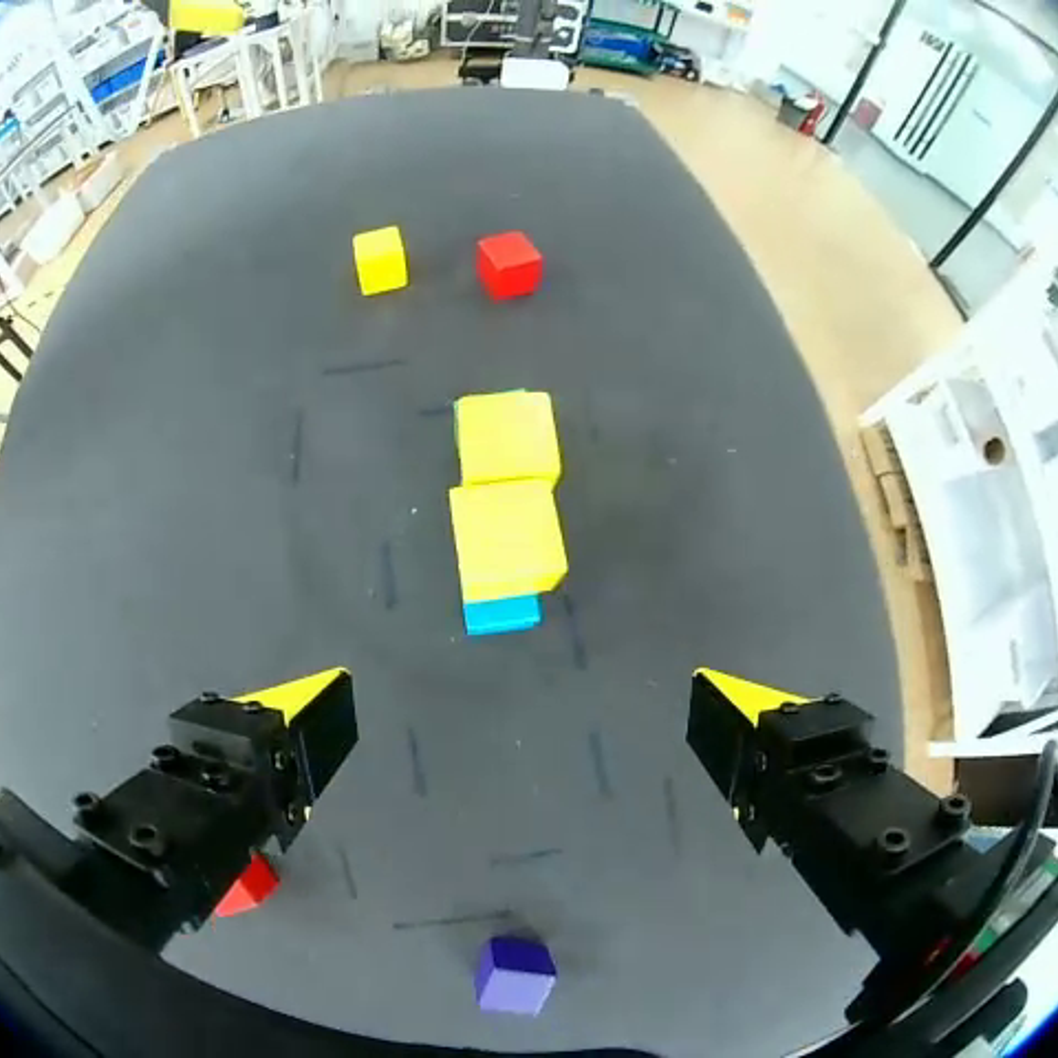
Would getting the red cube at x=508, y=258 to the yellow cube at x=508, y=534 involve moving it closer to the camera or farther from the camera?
closer
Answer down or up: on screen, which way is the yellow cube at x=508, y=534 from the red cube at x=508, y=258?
down
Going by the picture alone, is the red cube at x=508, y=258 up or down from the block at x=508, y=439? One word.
up
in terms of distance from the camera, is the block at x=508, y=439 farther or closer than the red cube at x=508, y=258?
closer
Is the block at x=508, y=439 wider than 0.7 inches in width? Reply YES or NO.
YES
